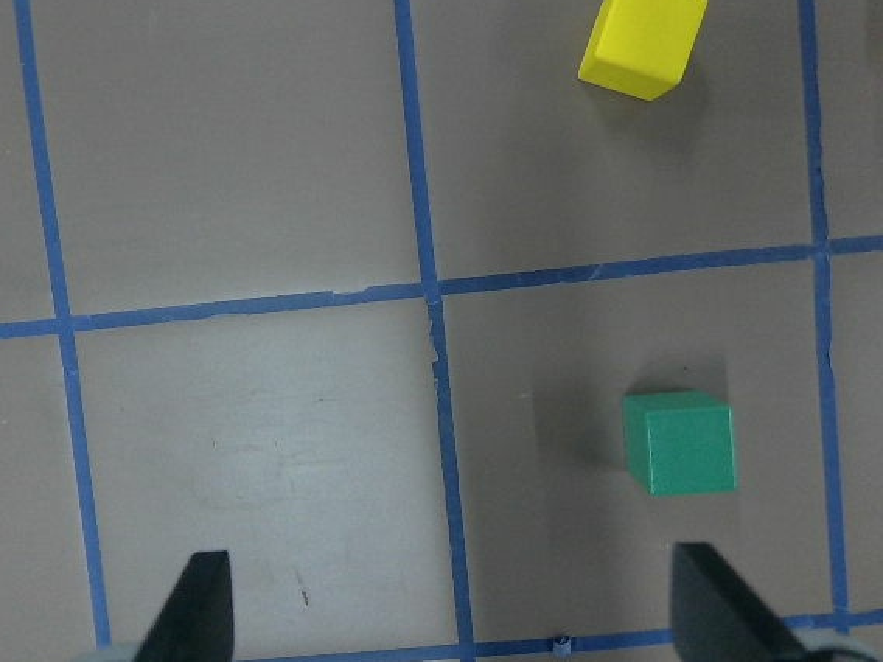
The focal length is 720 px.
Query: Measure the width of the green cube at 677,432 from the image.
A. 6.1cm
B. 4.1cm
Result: A.
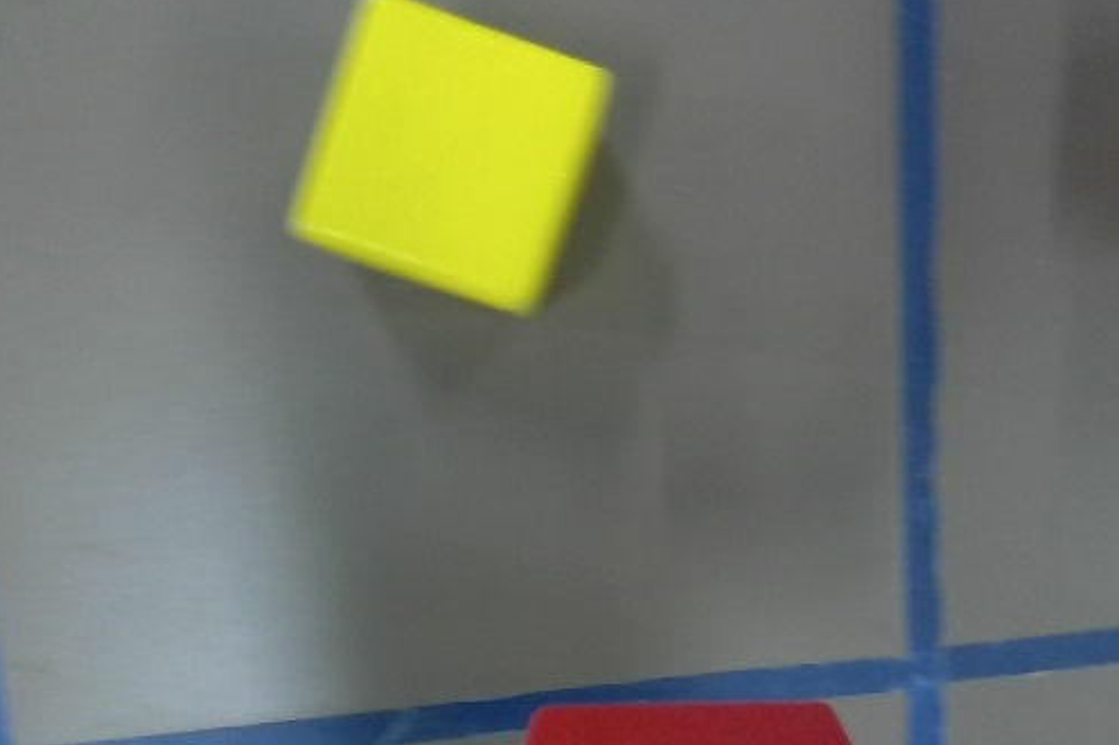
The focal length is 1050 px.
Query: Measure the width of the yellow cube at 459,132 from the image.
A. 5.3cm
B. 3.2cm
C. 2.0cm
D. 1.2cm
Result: A.
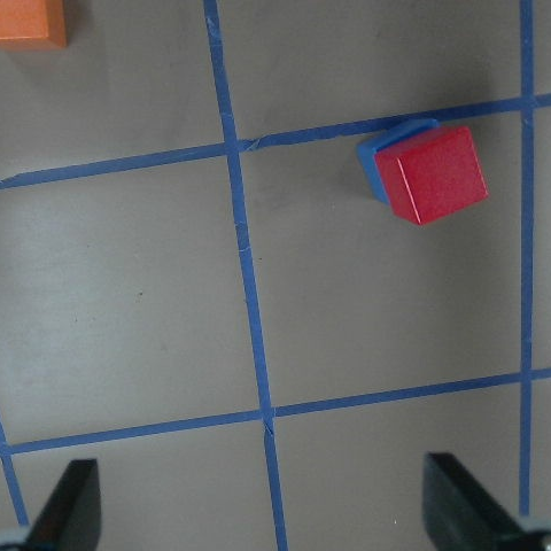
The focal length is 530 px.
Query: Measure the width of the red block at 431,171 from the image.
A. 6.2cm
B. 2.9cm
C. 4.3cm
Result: A.
